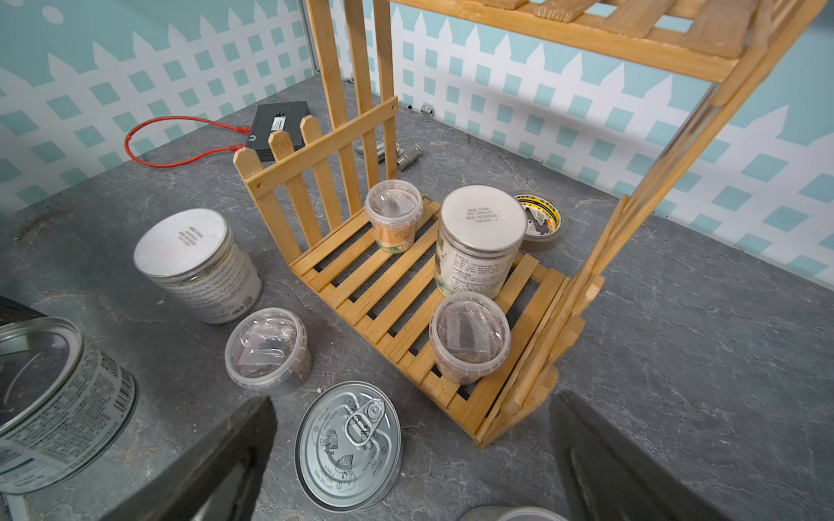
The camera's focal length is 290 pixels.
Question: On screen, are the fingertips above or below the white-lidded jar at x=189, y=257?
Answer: Below

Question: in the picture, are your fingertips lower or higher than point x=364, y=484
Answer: Higher

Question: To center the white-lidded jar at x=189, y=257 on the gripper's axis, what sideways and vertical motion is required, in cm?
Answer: Left: 21.8 cm, down: 4.3 cm

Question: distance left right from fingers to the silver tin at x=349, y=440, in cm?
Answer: Left: 4.6 cm

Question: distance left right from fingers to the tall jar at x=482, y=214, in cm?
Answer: Right: 6.9 cm

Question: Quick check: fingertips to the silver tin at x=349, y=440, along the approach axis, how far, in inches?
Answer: About 2.7 in

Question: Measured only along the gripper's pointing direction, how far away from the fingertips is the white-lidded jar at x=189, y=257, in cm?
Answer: About 18.7 cm

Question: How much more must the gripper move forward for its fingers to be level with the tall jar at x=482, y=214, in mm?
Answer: About 214 mm

